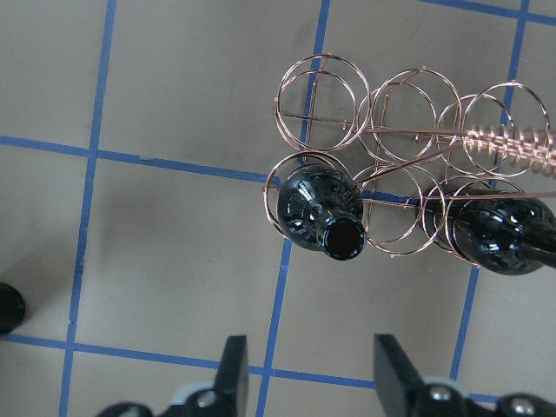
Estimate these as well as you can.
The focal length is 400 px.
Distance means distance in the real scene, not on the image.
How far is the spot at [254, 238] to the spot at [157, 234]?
around 11.8 centimetres
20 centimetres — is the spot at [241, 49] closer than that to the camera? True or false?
false
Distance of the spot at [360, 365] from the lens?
around 51.4 centimetres
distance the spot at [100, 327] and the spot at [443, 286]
around 43.0 centimetres
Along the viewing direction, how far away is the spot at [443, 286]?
around 50.8 centimetres
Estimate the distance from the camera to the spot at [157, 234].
around 48.9 centimetres
